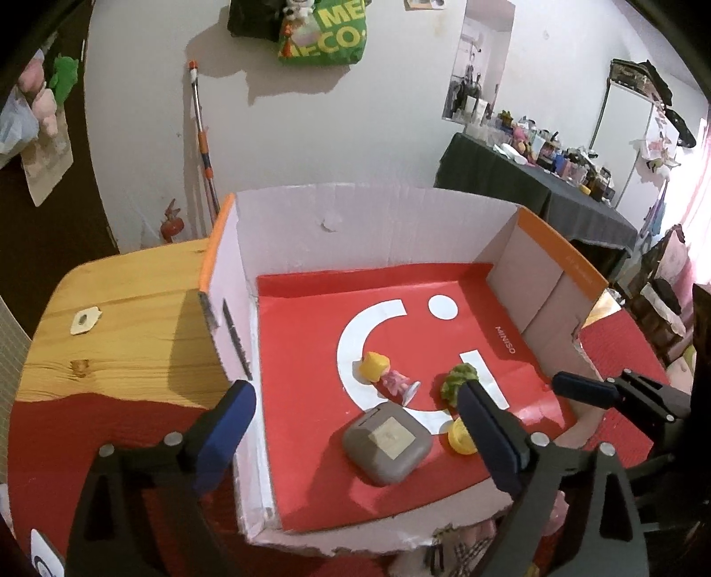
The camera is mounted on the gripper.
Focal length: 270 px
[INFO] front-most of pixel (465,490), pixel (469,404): pixel (469,404)
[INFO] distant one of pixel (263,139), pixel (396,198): pixel (263,139)
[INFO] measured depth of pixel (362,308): 25.4 cm
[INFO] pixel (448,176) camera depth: 122.2 cm
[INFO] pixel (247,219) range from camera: 18.7 cm
